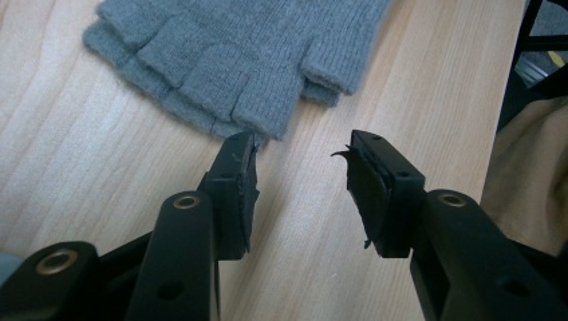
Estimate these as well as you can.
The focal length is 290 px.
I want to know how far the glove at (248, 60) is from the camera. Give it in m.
Roughly 0.142 meters.
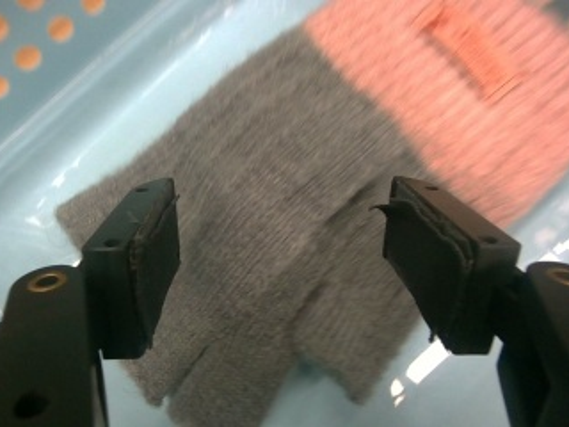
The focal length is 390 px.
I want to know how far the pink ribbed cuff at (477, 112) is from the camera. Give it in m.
Roughly 0.141 meters.
